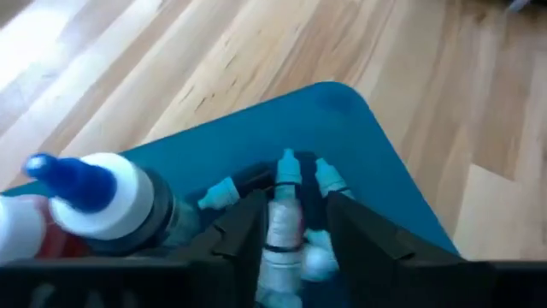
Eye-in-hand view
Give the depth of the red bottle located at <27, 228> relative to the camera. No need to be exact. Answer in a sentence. In this image, the depth of the red bottle located at <27, 228> is roughly 0.09 metres.
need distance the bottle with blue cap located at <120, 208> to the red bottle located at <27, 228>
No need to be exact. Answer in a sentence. The distance separating the bottle with blue cap located at <120, 208> and the red bottle located at <27, 228> is roughly 0.03 metres.
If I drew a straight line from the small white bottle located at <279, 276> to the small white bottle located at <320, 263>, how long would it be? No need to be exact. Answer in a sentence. The small white bottle located at <279, 276> and the small white bottle located at <320, 263> sit about 0.03 metres from each other.
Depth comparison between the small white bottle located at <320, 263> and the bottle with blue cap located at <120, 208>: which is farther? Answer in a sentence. From the camera's viewpoint, the farther of the small white bottle located at <320, 263> and the bottle with blue cap located at <120, 208> is the small white bottle.
